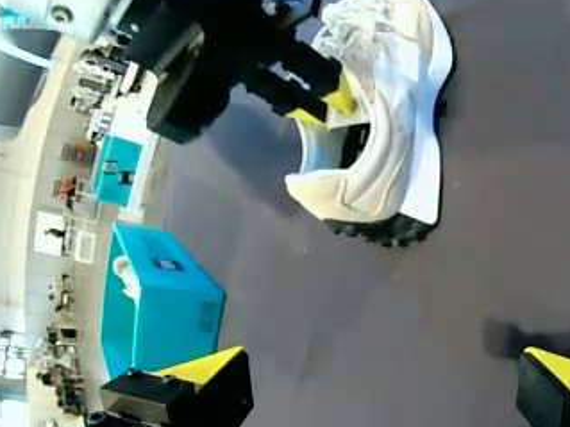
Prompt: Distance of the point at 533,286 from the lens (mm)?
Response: About 219 millimeters.

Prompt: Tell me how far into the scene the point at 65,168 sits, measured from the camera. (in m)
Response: About 6.782 meters.

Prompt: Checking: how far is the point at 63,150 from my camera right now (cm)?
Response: About 667.5 centimeters.

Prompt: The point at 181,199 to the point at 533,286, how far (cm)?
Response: About 74.1 centimeters.

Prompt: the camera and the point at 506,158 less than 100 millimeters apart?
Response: No.

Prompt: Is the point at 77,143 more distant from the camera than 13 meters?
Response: No.

